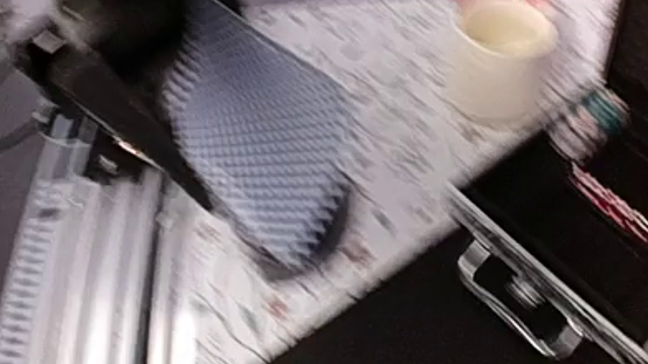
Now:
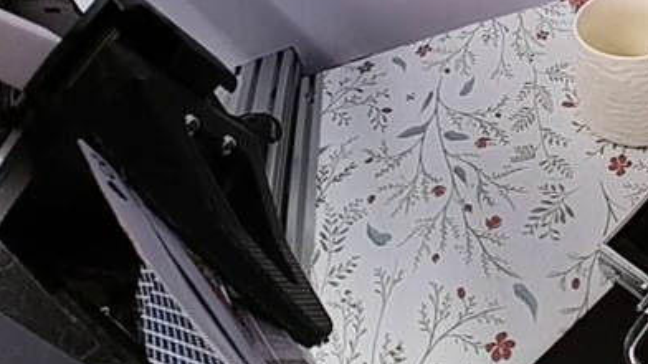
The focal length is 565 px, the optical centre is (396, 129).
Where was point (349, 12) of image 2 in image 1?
out of view
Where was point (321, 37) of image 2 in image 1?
out of view
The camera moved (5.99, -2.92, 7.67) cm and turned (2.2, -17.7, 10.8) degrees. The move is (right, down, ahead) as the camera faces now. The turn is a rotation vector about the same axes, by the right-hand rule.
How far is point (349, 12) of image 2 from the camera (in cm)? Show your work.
In image 1: out of view, so can't triangulate
Depth ~ 64.7 cm
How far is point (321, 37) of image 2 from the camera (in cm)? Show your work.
In image 1: out of view, so can't triangulate
Depth ~ 67.0 cm
